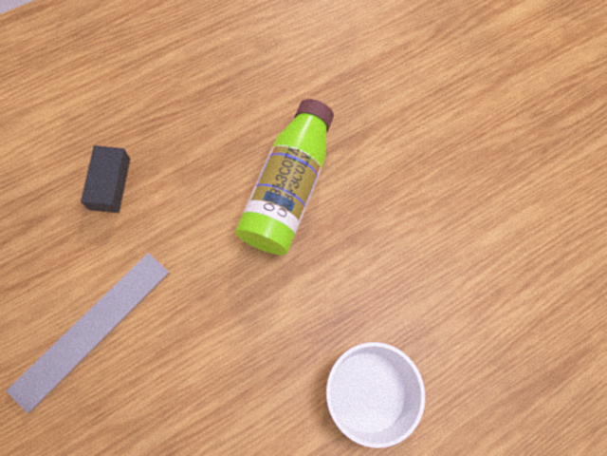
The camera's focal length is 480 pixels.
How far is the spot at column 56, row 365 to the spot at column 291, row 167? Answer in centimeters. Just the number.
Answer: 21.7
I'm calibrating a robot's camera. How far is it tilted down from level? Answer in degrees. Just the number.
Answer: 72
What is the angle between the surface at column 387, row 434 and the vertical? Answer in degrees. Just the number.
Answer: 9
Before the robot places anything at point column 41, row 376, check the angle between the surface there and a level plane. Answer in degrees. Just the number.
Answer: 0
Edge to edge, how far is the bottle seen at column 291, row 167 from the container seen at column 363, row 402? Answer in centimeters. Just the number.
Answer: 8.3
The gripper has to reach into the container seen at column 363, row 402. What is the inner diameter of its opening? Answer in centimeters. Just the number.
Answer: 6.2
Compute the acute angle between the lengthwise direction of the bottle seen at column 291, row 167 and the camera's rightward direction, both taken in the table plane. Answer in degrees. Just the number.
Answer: 69
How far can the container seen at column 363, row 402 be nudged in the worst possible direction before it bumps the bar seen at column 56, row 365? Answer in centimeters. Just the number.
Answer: 14.1
